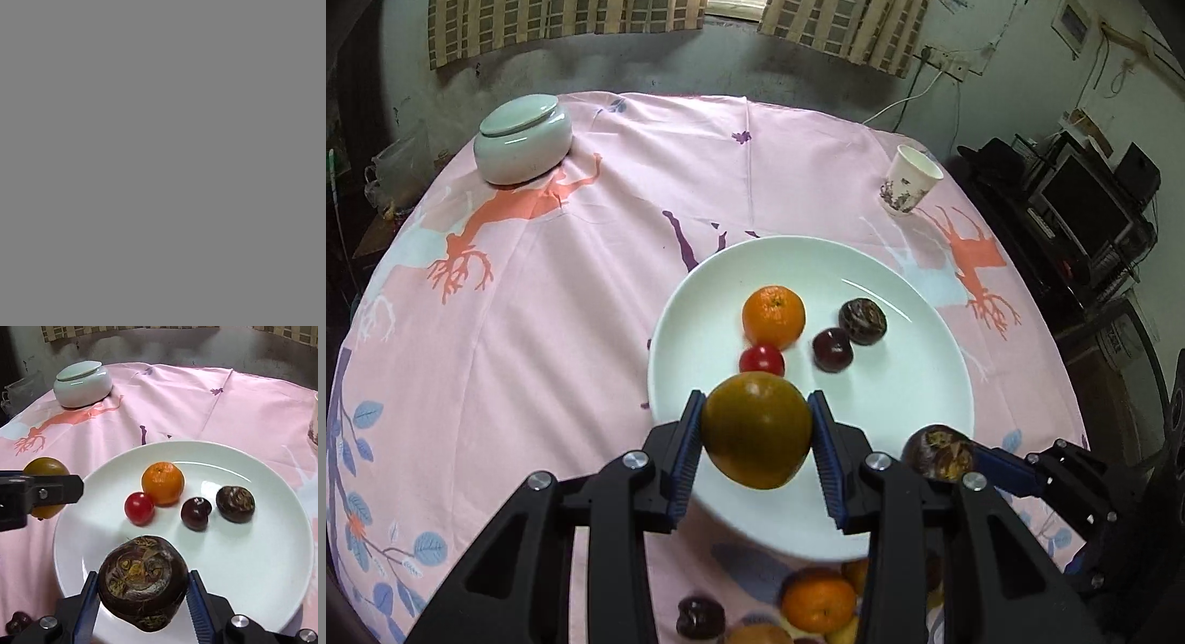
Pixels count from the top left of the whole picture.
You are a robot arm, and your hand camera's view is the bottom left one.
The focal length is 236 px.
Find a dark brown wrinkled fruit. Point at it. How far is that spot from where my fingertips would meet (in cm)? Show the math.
Where the fingertips would meet: pixel (147, 582), depth ~ 12.9 cm
Dark brown wrinkled fruit: pixel (143, 582), depth ~ 10.4 cm
Forward = object depth - fingertip depth = 10.4 - 12.9 = -2.5 cm
Right of the fingertips ~ -0.2 cm
Down from the fingertips ~ -0.7 cm
Straight-line distance = sqrt(forward**2 + right**2 + down**2) = sqrt((-2.5)**2 + (-0.2)**2 + (-0.7)**2) = 2.6 cm
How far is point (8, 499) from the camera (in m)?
0.07
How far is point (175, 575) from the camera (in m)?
0.11
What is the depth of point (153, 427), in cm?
37.1
